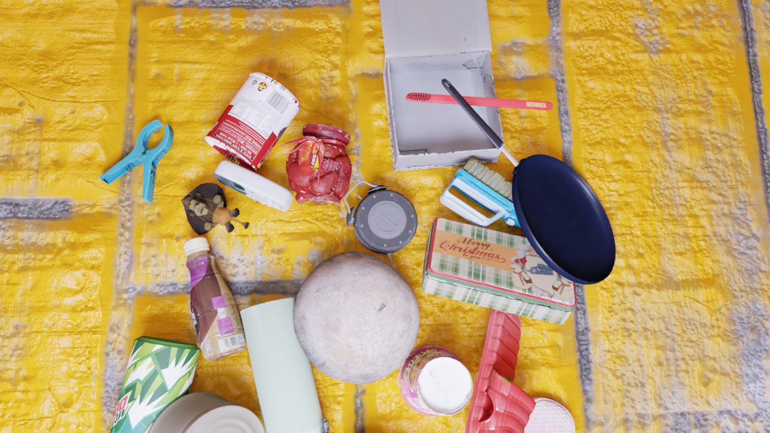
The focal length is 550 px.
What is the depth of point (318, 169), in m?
0.73
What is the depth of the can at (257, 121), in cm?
79.5
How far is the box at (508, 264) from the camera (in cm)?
76.2
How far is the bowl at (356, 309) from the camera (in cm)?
72.4
